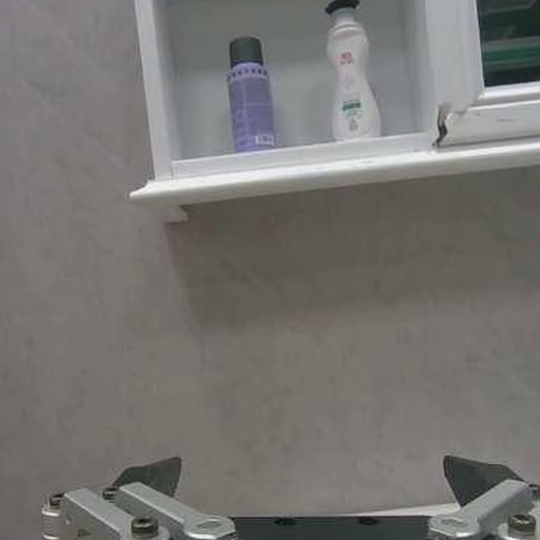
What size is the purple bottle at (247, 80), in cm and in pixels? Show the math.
Real size ≈ 11.6 cm
Edges: (242, 37), (256, 149)
Size in pixels = √((256 - 242)² + (149 - 37)²) = 113 px
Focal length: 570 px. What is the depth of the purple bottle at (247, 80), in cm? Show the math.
Distance from the camera = focal length × real size / size in pixels = 570 × 11.6 / 113 = 58.5 cm
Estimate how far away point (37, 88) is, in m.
0.650
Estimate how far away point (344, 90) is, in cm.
55.3
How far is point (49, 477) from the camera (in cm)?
68.0
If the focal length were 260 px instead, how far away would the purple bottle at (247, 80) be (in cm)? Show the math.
Distance from the camera = focal length × real size / size in pixels = 260 × 11.6 / 113 = 26.7 cm
